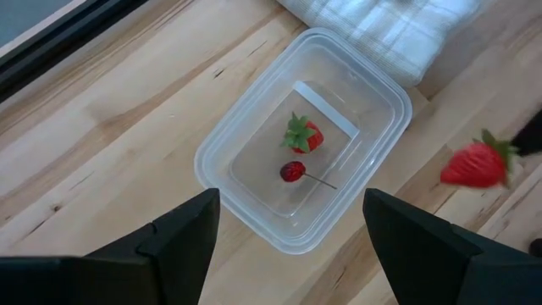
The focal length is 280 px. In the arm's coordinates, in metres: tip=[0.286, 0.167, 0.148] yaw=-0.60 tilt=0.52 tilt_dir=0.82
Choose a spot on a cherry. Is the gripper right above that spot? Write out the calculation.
Cherry: at (291, 172)
Spot straight below the gripper: (270, 200)
Offset right in the picture ≈ 0.021 m
Offset up in the picture ≈ 0.028 m
Picture right, in the arm's axes = (cos(yaw), sin(yaw)) = (cos(-0.60), sin(-0.60)) = (0.825, -0.565)
Picture up, in the arm's axes = (-sin(yaw), cos(yaw)) = (0.565, 0.825)
Move = offset right × picture right + offset up × picture up = 0.021 × (0.825, -0.565) + 0.028 × (0.565, 0.825) = (0.033, 0.011) m
New position = tip + move = (0.286, 0.167) + (0.033, 0.011) = (0.319, 0.178) m
Length of the move = √(0.033² + 0.011²) = 0.035 m
Lined up (within 0.02 m)? 0.035 ≥ 0.02, so no
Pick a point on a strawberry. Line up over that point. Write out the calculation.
Strawberry: at (302, 135)
Spot straight below the gripper: (270, 200)
Offset right in the picture ≈ 0.027 m
Offset up in the picture ≈ 0.058 m
Picture right, in the arm's axes = (cos(yaw), sin(yaw)) = (cos(-0.60), sin(-0.60)) = (0.825, -0.565)
Picture up, in the arm's axes = (-sin(yaw), cos(yaw)) = (0.565, 0.825)
Move = offset right × picture right + offset up × picture up = 0.027 × (0.825, -0.565) + 0.058 × (0.565, 0.825) = (0.055, 0.033) m
New position = tip + move = (0.286, 0.167) + (0.055, 0.033) = (0.341, 0.200) m
Length of the move = √(0.055² + 0.033²) = 0.064 m
Lined up already (within 0.02 m)? 0.064 ≥ 0.02, so no
